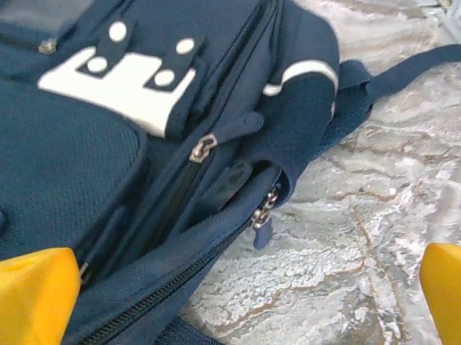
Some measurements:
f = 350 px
From the wrist cam's point of view, where is the zipper @ <127, 317> relative to the gripper's aim, horizontally and vertically, in centimeters? Digits only. Use signs: + is right and up.
Answer: -4.8, -5.4
Estimate the sideways and vertical offset of the strap @ <179, 332> from the gripper's line of sight. Answer in centimeters. Digits only. Use signs: + is right and up.
Answer: -3.7, -10.2
How much more forward travel do the fingers need to be level with the bag @ <145, 111>, in centimeters? Digits only.
Answer: 13.5
How deep is the zipper @ <127, 317> relative to the fingertips, in the gripper's pointing direction, in centimeters? Digits only.
Answer: 2.3
The bag @ <145, 111> sideways from the fingers: how far, in centimeters? Digits only. Use signs: + is right.
Answer: -6.5
How far should I advance the hand so its fingertips are level with the strap @ <179, 332>, in centimeters? Digits only.
Answer: 5.0
